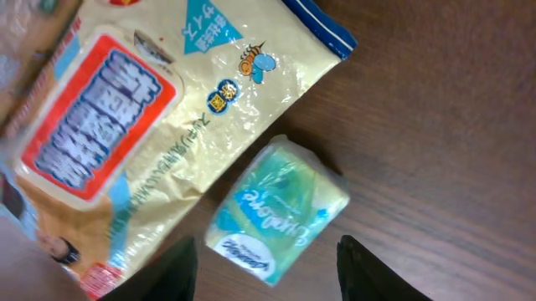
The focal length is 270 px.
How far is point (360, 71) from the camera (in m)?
0.147
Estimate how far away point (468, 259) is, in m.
0.164
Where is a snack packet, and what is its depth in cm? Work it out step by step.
Position in the image: (173, 75)
Endpoints: (73, 22), (225, 170)
Span in the image = sqrt((225 - 73)^2 + (170 - 22)^2) = 212 px
Physical span: about 10.7 cm
Depth = focal length * physical span / span in the image = 270 * 10.7 / 212 = 13.6 cm
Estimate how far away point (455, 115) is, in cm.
14.6
